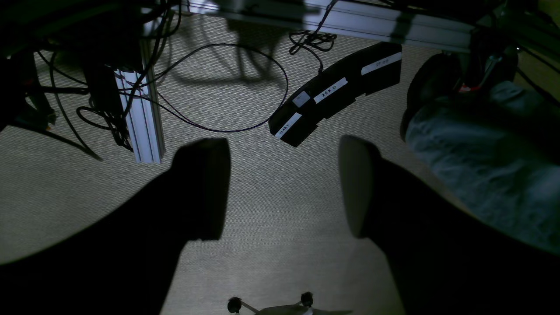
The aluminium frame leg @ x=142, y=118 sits 64 cm from the camera.
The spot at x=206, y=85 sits 69 cm from the camera.
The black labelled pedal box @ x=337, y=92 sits 69 cm from the camera.
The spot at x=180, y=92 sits 69 cm from the camera.
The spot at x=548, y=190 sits 40 cm from the camera.
